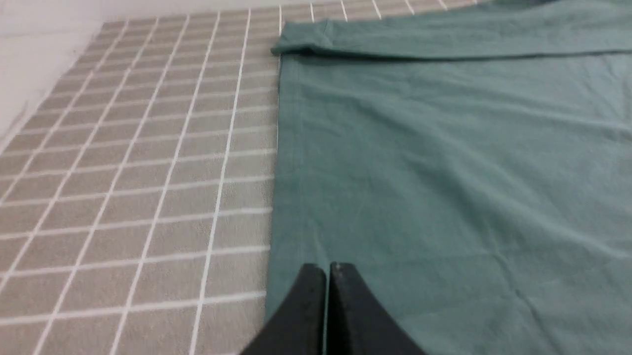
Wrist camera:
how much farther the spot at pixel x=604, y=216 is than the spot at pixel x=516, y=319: 2 inches
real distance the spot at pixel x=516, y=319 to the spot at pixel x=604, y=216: 5 inches
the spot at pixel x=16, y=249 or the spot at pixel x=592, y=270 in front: the spot at pixel x=592, y=270
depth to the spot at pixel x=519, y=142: 15 inches
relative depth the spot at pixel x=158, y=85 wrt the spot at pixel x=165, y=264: 8 inches
